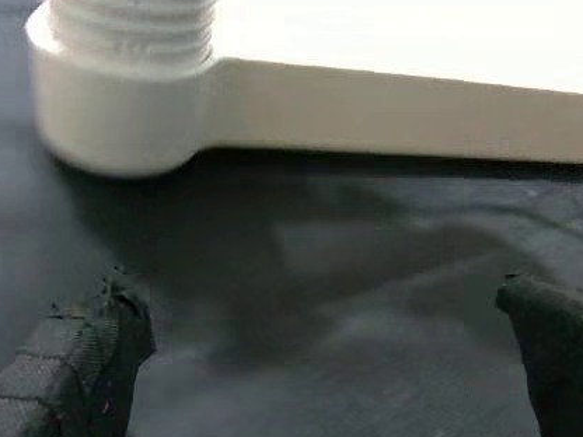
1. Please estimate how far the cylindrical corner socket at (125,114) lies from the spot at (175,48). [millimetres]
approximately 25 millimetres
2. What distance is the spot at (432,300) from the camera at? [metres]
approximately 0.186 metres
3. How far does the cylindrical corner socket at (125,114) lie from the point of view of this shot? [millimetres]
approximately 169 millimetres
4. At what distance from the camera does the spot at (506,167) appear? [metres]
approximately 0.269 metres
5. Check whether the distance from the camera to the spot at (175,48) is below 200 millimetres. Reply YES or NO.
YES
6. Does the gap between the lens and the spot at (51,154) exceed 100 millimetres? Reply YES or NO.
YES
